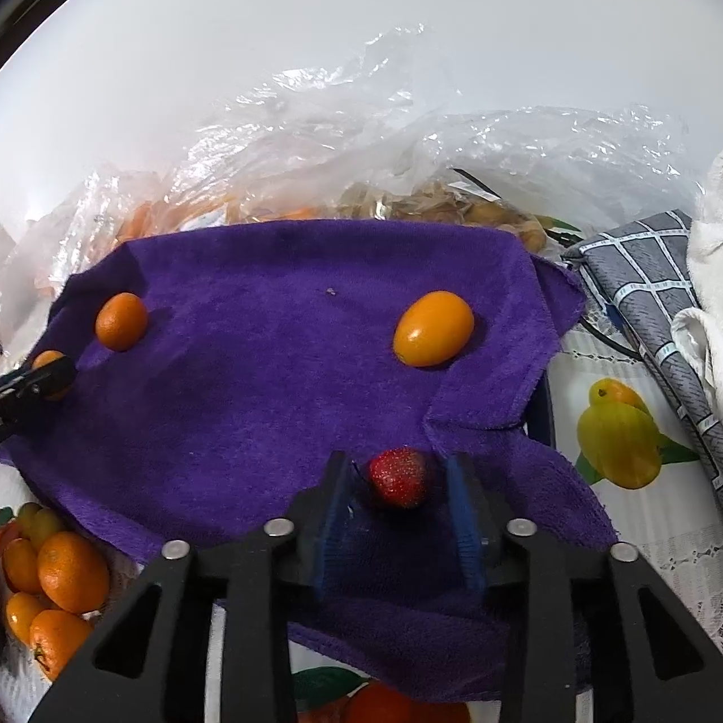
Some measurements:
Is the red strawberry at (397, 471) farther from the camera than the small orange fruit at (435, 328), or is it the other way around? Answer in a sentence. Comparing the small orange fruit at (435, 328) and the red strawberry at (397, 471), the more distant object is the small orange fruit.
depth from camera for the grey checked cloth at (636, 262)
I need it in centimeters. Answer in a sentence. The grey checked cloth at (636, 262) is at a depth of 17.2 cm.
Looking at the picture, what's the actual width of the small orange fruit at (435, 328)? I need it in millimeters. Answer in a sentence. The width of the small orange fruit at (435, 328) is 40 mm.
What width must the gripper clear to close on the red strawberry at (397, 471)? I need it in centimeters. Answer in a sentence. Side to side, the width of the red strawberry at (397, 471) is about 1.9 cm.
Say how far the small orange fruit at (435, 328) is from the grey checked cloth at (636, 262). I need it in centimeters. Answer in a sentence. The real-world distance between the small orange fruit at (435, 328) and the grey checked cloth at (636, 262) is approximately 14.1 cm.
